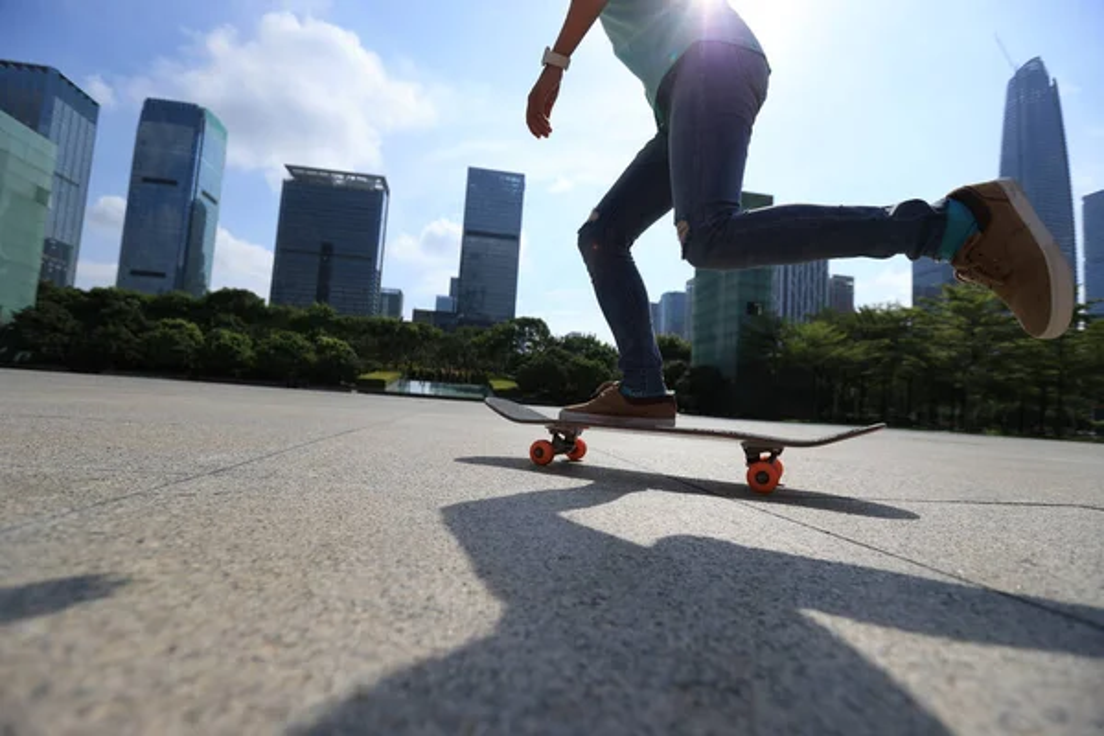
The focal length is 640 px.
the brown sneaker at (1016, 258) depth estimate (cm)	99.3
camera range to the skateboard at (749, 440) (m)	1.190
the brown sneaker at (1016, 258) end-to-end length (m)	0.270
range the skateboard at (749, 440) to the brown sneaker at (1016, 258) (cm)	50.6
